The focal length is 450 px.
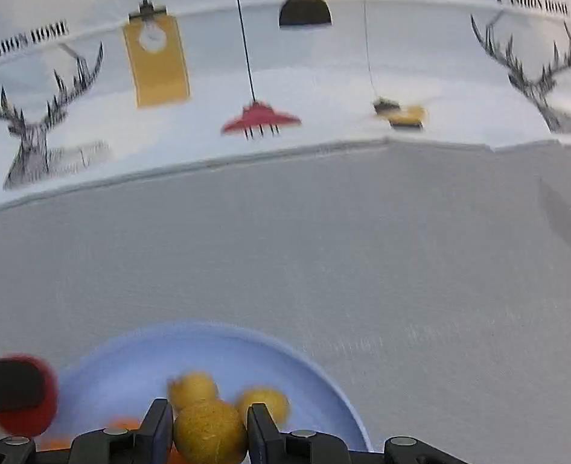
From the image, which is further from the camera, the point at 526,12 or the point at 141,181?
the point at 526,12

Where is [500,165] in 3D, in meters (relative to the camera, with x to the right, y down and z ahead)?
(0.208, -0.071, 0.401)

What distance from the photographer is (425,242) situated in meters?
0.33

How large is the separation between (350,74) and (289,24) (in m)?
0.09

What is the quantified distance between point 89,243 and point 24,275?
60 mm

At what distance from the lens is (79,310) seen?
0.29 metres

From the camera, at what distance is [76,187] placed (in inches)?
15.42

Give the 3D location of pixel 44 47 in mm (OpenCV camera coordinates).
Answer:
(-259, -222, 432)

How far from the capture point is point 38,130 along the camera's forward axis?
0.46 m

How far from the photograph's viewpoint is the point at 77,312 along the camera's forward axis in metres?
0.29

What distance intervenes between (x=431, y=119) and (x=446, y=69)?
4.67 inches

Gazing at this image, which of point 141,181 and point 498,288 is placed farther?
point 141,181

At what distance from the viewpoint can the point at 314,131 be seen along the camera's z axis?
0.43 metres

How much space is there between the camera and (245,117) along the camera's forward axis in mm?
453

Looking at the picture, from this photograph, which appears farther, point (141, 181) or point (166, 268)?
point (141, 181)

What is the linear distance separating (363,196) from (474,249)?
0.10 m

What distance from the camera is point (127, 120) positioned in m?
0.46

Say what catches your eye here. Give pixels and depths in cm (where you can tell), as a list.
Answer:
- small yellow fruit (209, 434): 11.9 cm
- red fruit (31, 425)
